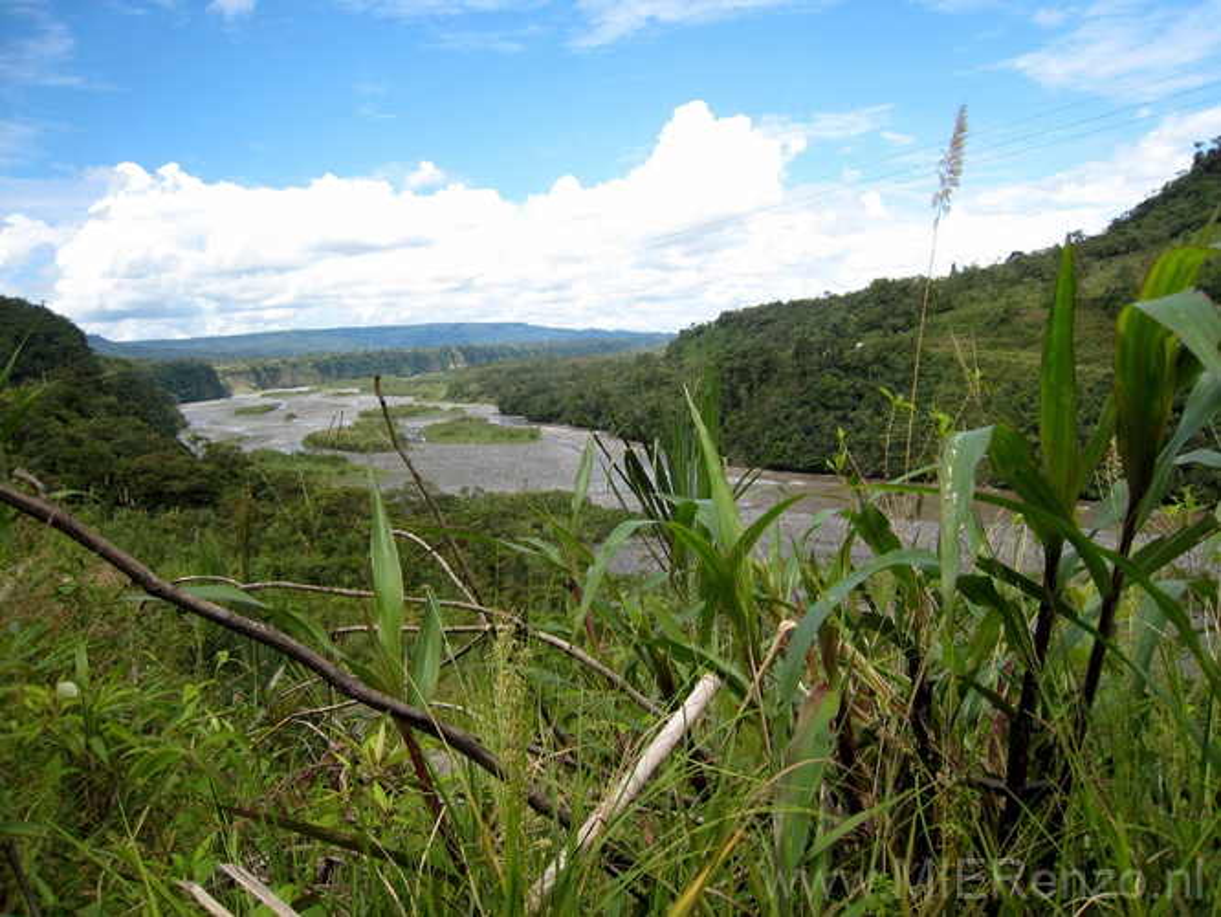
**what is distance of the dry stick at pixel column 446, row 606 to the camera
(A) 2.7 feet (B) 5.0 feet (C) 1.5 feet (D) 9.0 feet**
B

**what is distance of the leaf at pixel column 1060, row 387 to the camera
(A) 2.9 feet (B) 4.5 feet**
B

**what is distance of the spot at column 1031, row 639 to the camera
(A) 3.2 feet (B) 2.3 feet (C) 4.6 feet (D) 6.5 feet**
C

